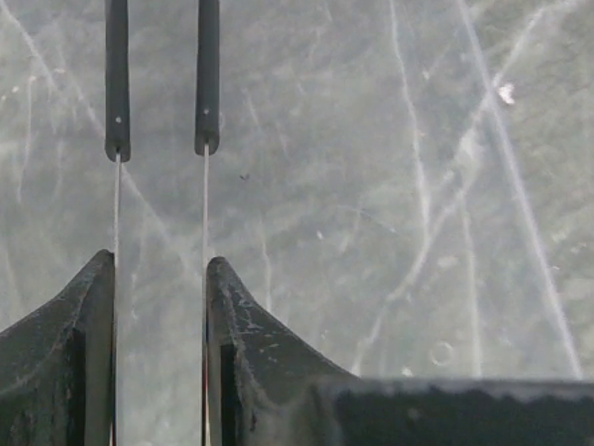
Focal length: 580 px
Which object lies further away from the lens, the spot at x=54, y=356 or the spot at x=343, y=87? Answer: The spot at x=343, y=87.
Which object lies further away from the lens, the spot at x=545, y=52 or the spot at x=151, y=62? Answer: The spot at x=545, y=52.
For this image, determine the depth of the spot at x=359, y=240. Answer in cm. Answer: 27.6 centimeters.
What's the straight distance from the spot at x=151, y=62 over to the spot at x=54, y=356, in cm? Answer: 19.8 centimeters.
Distance of the spot at x=541, y=196 from camera < 72 centimeters? Answer: Yes.
How far from the camera would you say the spot at x=369, y=338 is, in cm? Answer: 27.7 centimeters.
